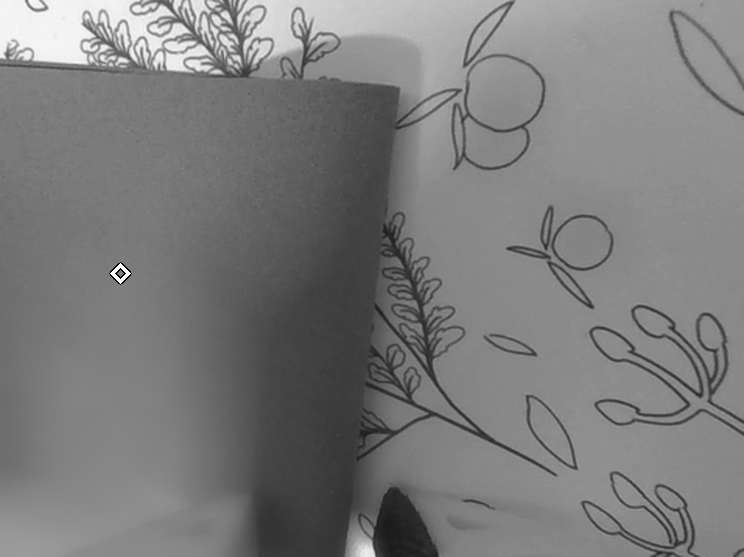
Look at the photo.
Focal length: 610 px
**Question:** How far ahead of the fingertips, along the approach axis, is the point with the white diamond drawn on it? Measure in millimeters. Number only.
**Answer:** 16

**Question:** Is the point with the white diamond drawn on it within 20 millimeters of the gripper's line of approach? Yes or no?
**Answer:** no

